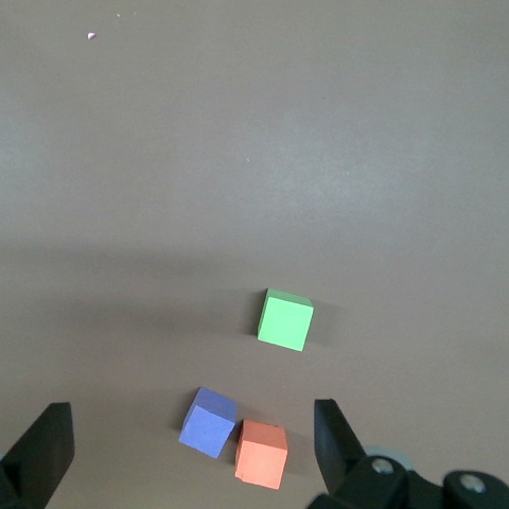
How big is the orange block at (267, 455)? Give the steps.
Real span: about 6.7 cm
Edge pixels: (237, 449), (286, 460)
Span in pixels = sqrt((286 - 237)^2 + (460 - 449)^2) = 50 px
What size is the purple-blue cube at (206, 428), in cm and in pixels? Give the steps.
Real span: about 7.7 cm
Edge pixels: (197, 448), (222, 396)
Span in pixels = sqrt((222 - 197)^2 + (448 - 396)^2) = 58 px
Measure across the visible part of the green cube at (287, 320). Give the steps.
Real span: about 6.1 cm
Edge pixels: (262, 313), (308, 326)
Span in pixels = sqrt((308 - 262)^2 + (326 - 313)^2) = 48 px
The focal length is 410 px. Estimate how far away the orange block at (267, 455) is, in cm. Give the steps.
Distance = focal length * real span / span in pixels = 410 * 6.7 / 50 = 54.9 cm
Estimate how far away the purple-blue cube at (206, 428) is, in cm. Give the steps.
Distance = focal length * real span / span in pixels = 410 * 7.7 / 58 = 54.4 cm
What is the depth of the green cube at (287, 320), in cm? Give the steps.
Distance = focal length * real span / span in pixels = 410 * 6.1 / 48 = 52.1 cm
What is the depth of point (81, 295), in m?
0.595
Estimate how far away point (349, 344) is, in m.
0.585
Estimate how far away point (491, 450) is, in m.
0.595
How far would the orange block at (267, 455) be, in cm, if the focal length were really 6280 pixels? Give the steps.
Distance = focal length * real span / span in pixels = 6280 * 6.7 / 50 = 841.5 cm
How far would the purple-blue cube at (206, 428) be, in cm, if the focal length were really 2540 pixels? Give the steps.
Distance = focal length * real span / span in pixels = 2540 * 7.7 / 58 = 337.2 cm
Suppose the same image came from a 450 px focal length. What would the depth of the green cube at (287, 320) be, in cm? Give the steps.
Distance = focal length * real span / span in pixels = 450 * 6.1 / 48 = 57.2 cm
